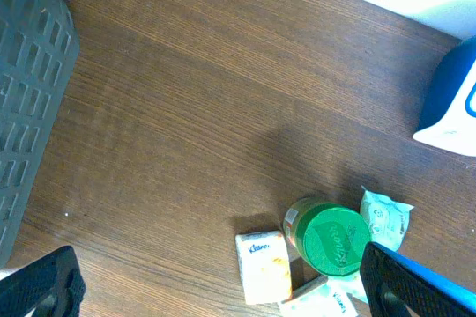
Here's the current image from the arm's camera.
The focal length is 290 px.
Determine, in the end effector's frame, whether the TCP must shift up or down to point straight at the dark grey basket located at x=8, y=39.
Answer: In gripper coordinates, the vertical direction toward the dark grey basket located at x=8, y=39 is up.
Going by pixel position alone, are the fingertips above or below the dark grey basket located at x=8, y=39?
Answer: In the shot, the fingertips are below the dark grey basket located at x=8, y=39.
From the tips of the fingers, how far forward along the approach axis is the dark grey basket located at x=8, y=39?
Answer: To be level with the dark grey basket located at x=8, y=39, the gripper must still advance 164 millimeters.
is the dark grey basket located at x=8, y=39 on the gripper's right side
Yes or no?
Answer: No.
